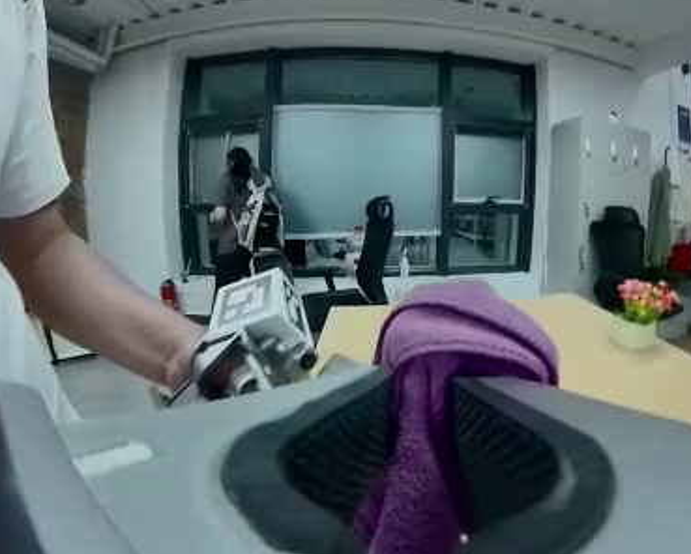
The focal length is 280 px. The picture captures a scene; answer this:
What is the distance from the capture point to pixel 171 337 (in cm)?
27.0

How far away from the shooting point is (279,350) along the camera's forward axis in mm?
250

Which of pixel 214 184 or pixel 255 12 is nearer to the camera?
pixel 255 12

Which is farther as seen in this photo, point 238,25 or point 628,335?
point 238,25

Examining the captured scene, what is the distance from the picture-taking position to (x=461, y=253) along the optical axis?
2572 mm

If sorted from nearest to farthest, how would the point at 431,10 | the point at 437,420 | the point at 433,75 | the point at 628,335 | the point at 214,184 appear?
the point at 437,420 → the point at 628,335 → the point at 431,10 → the point at 433,75 → the point at 214,184

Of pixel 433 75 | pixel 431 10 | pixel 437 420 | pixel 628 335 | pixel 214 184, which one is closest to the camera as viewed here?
pixel 437 420

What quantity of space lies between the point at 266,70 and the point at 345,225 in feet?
5.366

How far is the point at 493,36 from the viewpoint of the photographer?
5.492ft

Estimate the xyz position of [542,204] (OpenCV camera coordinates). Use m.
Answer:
(1.776, -0.635, 2.129)

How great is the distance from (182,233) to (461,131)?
9.234 feet

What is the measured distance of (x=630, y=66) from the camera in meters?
1.434

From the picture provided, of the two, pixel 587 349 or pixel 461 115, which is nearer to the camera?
pixel 587 349

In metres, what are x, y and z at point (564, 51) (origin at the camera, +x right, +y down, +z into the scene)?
(1.900, -2.066, 1.586)

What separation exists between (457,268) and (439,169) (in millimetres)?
980

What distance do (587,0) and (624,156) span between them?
1.347 meters

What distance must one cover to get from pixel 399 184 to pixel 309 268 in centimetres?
111.9

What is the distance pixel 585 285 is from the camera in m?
1.743

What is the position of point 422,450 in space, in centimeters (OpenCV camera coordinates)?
(2.7, 6.9, 10.2)

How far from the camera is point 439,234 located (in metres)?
2.494

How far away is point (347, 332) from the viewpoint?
0.862 m

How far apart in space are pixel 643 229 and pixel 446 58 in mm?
2314

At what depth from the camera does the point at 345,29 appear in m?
1.838
